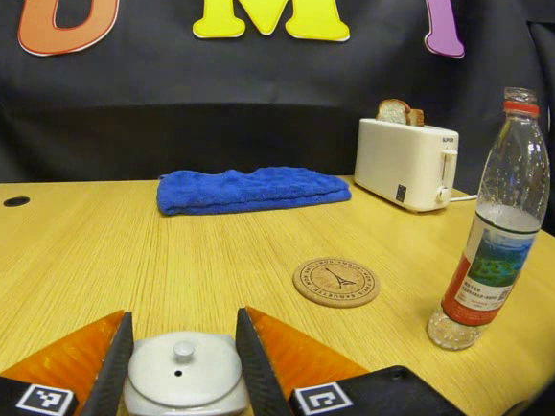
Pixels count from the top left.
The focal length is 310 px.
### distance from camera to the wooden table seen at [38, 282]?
9.1 in

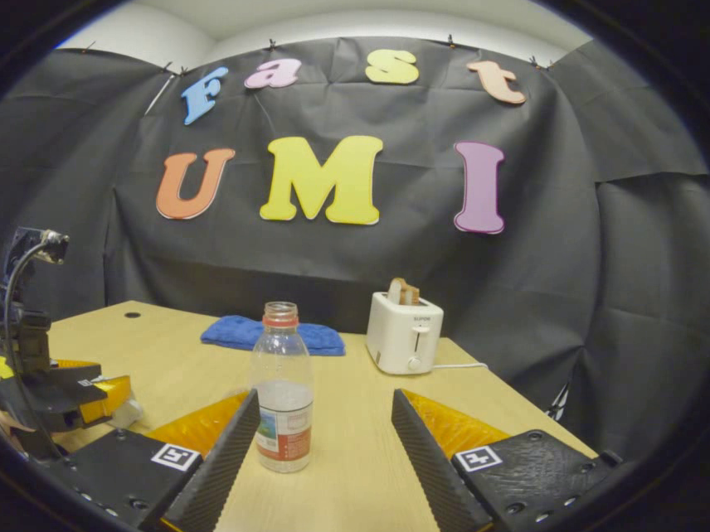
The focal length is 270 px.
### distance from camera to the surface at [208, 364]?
17.2 in

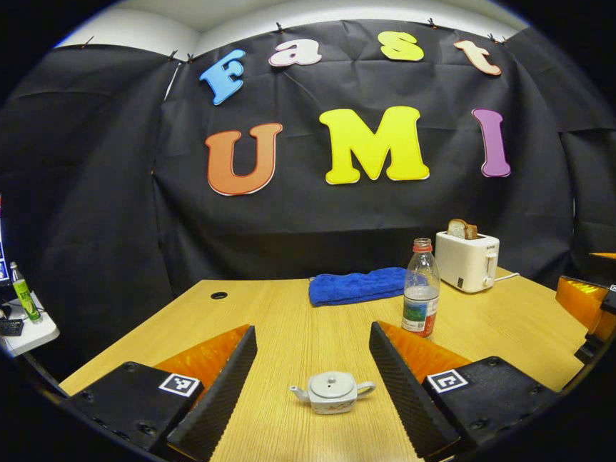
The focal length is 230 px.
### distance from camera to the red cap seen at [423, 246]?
11.9 in

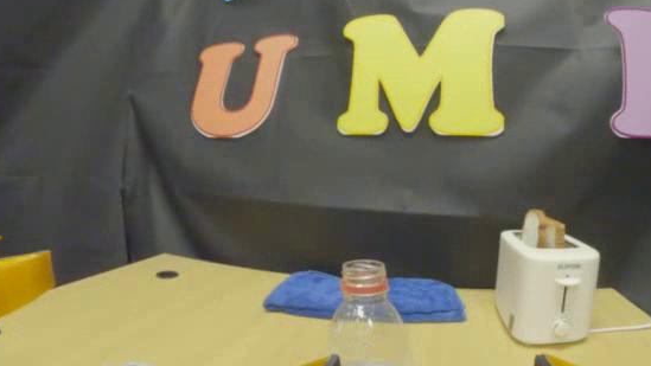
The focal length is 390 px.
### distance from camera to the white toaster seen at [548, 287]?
17.1 in

